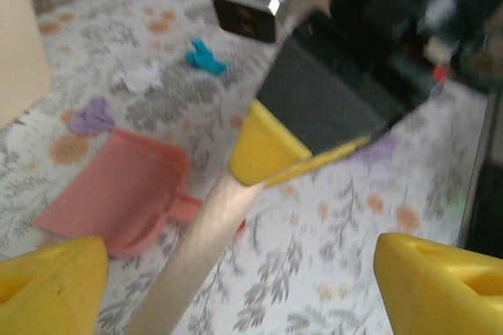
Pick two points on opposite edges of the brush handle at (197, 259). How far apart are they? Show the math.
Real size: about 2.0 cm
Edge pixels: (176, 247), (211, 268)
Apparent size = sqrt((211 - 176)^2 + (268 - 247)^2) = 41 px
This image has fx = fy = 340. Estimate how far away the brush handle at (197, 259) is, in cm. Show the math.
Distance = focal length * real size / apparent size = 340 * 2.0 / 41 = 16.6 cm
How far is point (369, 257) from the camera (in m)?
0.357
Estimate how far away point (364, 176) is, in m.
0.426
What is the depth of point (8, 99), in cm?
40.0
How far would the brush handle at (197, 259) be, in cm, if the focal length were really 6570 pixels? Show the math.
Distance = focal length * real size / apparent size = 6570 * 2.0 / 41 = 320.5 cm
